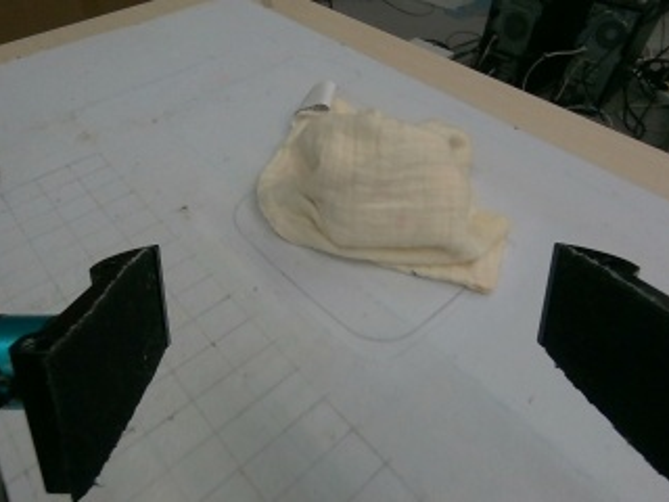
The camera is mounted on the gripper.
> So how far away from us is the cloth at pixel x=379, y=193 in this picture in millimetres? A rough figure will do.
239
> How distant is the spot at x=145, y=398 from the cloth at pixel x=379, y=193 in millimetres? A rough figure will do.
152
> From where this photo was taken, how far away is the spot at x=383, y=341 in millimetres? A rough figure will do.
232
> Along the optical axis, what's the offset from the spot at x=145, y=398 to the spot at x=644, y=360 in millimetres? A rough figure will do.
-127
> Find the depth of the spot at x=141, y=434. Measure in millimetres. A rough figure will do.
193
